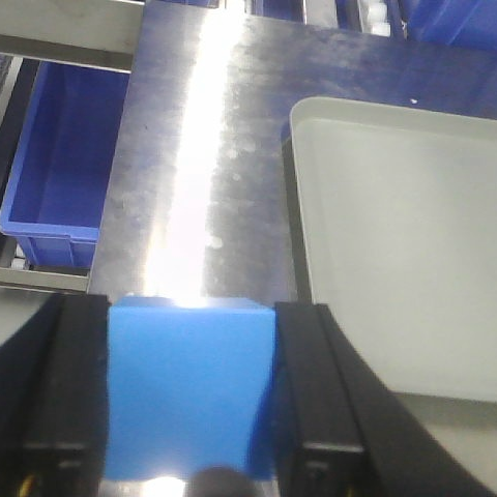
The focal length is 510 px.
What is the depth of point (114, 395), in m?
0.101
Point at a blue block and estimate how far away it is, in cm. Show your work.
Location: (189, 368)
Opposite edges: (188, 476), (192, 307)
Apparent size = sqrt((192 - 188)^2 + (476 - 307)^2) = 169 px
Real size ≈ 3.5 cm
Distance from the camera = focal length * real size / apparent size = 510 * 3.5 / 169 = 10.6 cm
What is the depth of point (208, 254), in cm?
32.2
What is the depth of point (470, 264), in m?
0.336
